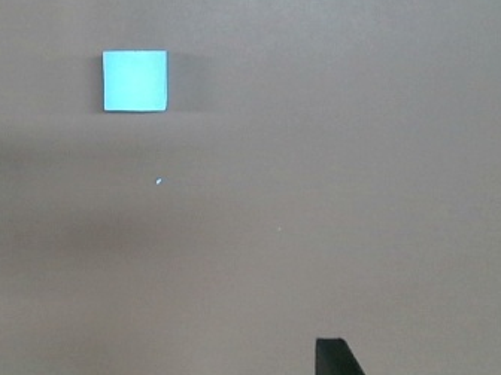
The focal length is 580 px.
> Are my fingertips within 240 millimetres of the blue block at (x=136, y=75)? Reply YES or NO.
NO
